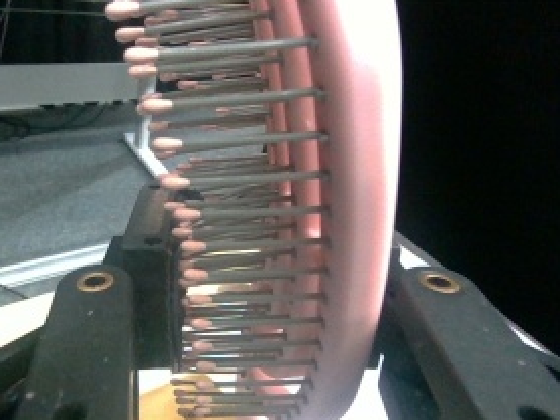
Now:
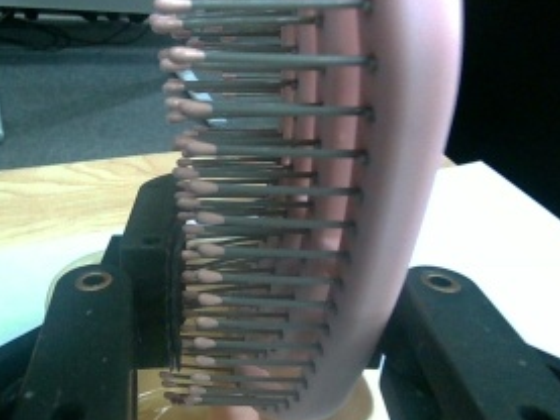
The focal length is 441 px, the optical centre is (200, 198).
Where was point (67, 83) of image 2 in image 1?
[31, 172]
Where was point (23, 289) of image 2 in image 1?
hidden
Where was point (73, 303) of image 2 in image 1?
on the gripper
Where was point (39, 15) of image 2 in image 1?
out of view
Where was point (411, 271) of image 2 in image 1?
on the gripper
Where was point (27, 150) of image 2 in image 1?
out of view
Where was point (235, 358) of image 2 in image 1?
moved
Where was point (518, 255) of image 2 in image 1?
hidden
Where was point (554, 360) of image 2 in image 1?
on the gripper
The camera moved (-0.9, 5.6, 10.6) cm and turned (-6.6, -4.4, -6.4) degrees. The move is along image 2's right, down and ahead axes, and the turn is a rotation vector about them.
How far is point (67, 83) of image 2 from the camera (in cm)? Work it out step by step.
Match in image 1: (31, 172)
Lens distortion: small
Corrected for the turn = (31, 172) rotated by (6.6, 4.4, 6.4) degrees = (73, 105)
Disparity in y = 105 - 83 = 22 px
Pixels from centre = 105 - 198 = -93 px
Depth = (focal length * move down - pixels from centre * move ahead) / disparity = (441 * 5.6 - (-93) * 10.6) / 22 = (2469.6 - (-985.8)) / 22 = 3455.4 / 22 = 157.1 cm
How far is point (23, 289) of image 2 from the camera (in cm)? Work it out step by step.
Match in image 1: hidden, so can't triangulate
Depth: about 24.8 cm
